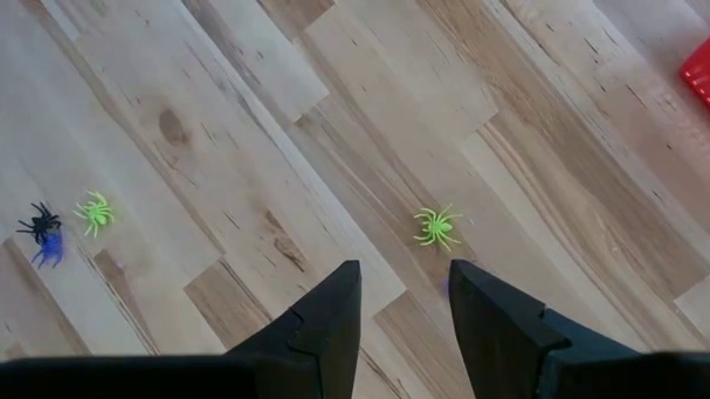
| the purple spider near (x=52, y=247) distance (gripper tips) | 32.0 centimeters |
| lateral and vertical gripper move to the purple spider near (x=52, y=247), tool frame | Left: 26.2 centimeters, down: 7.4 centimeters |
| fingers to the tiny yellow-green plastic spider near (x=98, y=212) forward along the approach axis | 17.5 centimeters |
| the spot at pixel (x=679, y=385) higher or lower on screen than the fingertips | Lower |
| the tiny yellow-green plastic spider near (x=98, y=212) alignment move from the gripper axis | Left: 22.3 centimeters, down: 4.7 centimeters |
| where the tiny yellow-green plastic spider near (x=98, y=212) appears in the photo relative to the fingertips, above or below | Above |
